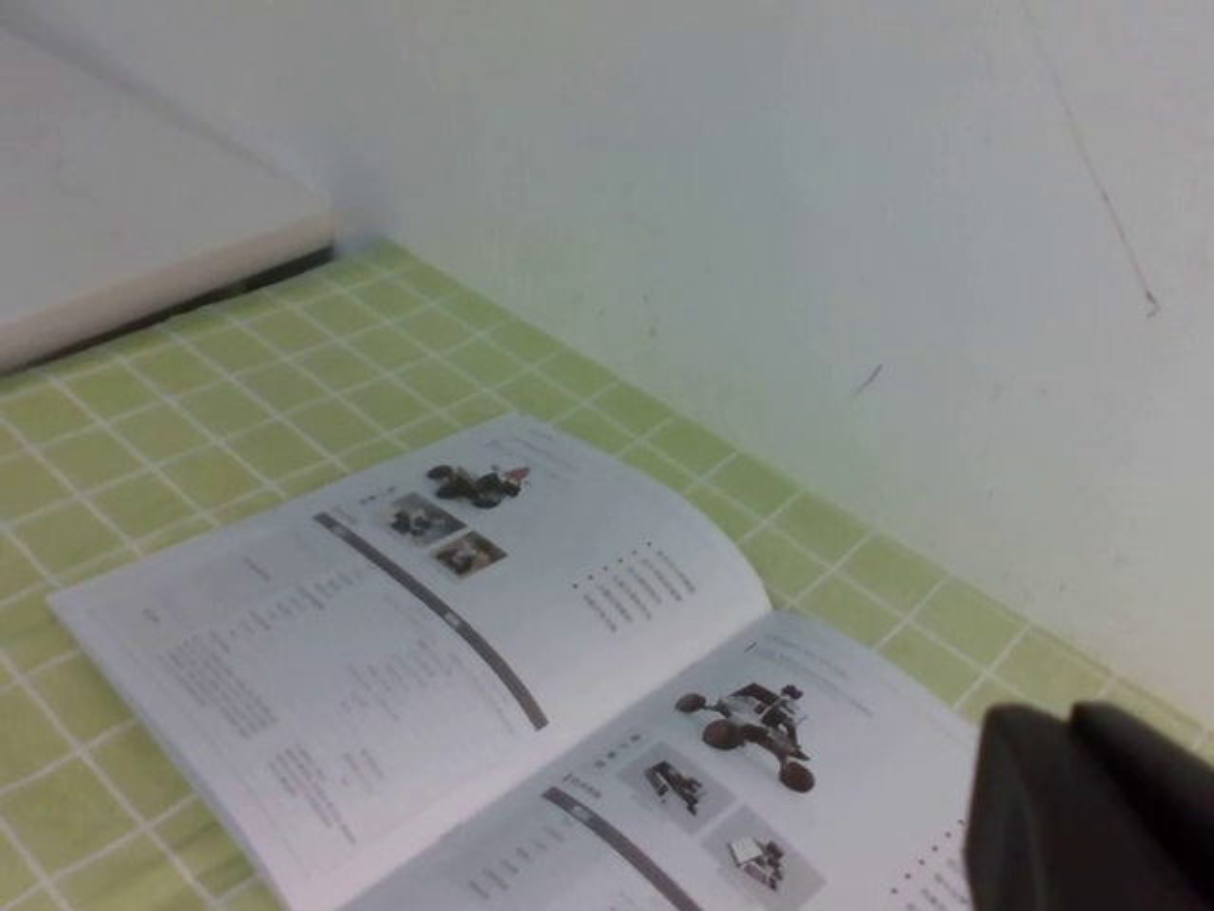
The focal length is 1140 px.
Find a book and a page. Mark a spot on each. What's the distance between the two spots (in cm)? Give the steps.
Book: pixel (482, 674), depth: about 49.8 cm
Page: pixel (355, 663), depth: about 49.5 cm
Gap across the image: about 5.5 cm
Depth gap = 49.8 - 49.5 = 0.3 cm
Distance = sqrt(gap across the image^2 + depth gap^2) = sqrt(5.5^2 + 0.3^2) = 5.5 cm
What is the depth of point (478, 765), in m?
0.463
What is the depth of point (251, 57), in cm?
82.5
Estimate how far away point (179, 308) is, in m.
0.767
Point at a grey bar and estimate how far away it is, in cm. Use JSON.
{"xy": [327, 520], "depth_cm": 57.1}
